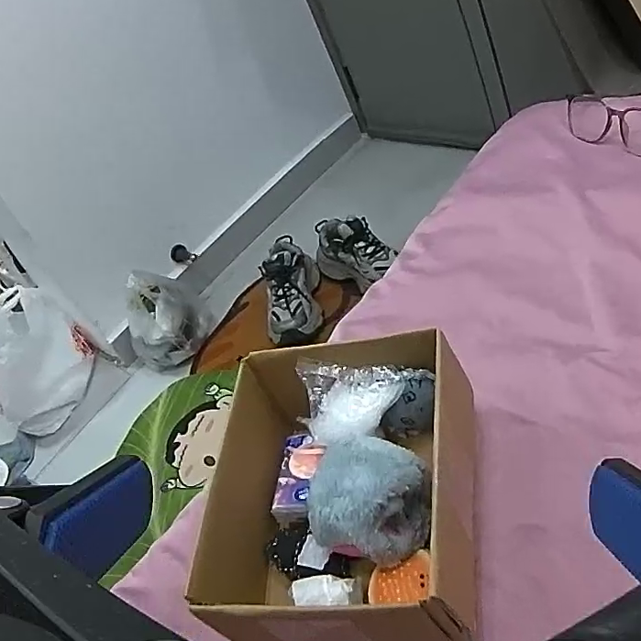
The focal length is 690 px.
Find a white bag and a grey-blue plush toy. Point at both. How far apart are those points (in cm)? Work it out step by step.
White bag: at (35, 359), depth ≈ 141.0 cm
Grey-blue plush toy: at (371, 496), depth ≈ 40.3 cm
Offset across the image ≈ 75.0 cm
Depth offset = 141.0 − 40.3 = 100.7 cm
Total distance = √(offset across the image² + depth offset²) = √(75.0² + 100.7²) = 125.6 cm
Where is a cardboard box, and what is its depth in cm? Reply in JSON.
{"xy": [248, 463], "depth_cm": 49.0}
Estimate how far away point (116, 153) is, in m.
1.428
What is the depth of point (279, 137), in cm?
174.6
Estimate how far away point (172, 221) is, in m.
1.574
